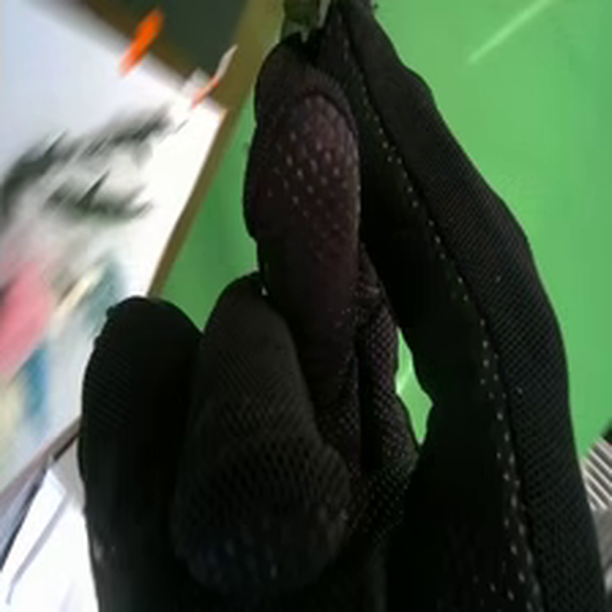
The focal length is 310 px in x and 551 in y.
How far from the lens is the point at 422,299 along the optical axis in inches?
2.64

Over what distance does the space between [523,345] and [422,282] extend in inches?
0.77

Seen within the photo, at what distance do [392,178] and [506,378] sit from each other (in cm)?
3.2

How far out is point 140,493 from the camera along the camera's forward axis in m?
0.06

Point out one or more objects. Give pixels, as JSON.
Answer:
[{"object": "pink flower", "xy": [20, 315]}]

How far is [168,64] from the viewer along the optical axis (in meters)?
0.23

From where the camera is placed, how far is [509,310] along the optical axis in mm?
59

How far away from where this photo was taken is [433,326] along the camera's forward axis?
66 mm

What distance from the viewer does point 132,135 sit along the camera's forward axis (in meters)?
0.23

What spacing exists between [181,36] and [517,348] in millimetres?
244

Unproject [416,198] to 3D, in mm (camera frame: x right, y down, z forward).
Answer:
(23, -13, 65)

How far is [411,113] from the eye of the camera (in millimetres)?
69

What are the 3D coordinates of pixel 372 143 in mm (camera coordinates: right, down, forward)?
(15, -21, 70)

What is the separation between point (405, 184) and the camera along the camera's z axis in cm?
6.7
